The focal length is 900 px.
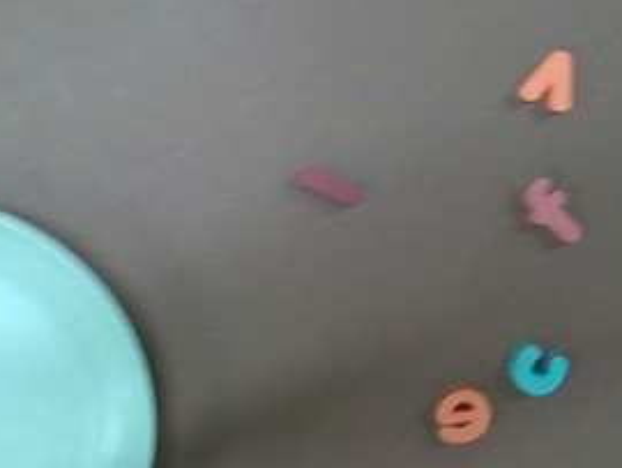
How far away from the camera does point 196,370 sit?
40.3 cm

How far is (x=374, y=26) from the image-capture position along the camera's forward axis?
1.336 ft

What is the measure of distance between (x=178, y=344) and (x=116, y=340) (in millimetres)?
35

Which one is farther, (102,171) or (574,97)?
(574,97)

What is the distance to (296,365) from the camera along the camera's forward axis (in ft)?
1.35

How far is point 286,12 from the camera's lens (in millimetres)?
401

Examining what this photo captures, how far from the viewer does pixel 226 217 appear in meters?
0.40

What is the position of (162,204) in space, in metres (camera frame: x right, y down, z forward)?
(-0.066, -0.013, 0.397)

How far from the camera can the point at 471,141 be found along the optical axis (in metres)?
0.42

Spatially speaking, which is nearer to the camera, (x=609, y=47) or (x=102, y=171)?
(x=102, y=171)

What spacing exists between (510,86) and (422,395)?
0.14m

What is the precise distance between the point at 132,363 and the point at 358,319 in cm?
10.6

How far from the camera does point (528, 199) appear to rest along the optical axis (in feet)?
1.37

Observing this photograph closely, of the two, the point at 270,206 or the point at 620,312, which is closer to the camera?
the point at 270,206

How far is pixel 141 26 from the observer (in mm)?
391

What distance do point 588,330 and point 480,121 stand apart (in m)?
0.11

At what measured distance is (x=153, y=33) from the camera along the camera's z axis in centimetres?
39.2

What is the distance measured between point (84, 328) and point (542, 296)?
0.21 m

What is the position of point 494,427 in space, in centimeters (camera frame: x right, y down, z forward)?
(8.7, 9.2, 42.8)

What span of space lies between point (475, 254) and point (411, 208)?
0.122 feet

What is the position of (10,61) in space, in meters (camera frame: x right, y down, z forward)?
(-0.128, -0.073, 0.383)
